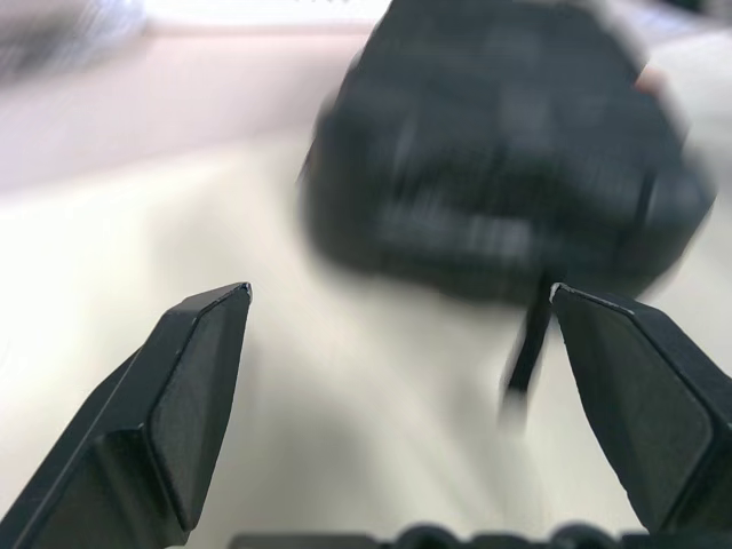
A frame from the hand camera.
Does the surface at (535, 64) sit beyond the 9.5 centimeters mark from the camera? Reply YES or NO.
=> YES
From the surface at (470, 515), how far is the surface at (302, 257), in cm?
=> 9.8
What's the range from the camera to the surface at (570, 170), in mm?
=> 124
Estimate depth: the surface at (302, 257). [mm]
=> 165
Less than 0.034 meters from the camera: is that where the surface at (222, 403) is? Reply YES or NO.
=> NO
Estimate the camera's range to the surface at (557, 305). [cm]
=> 9.9
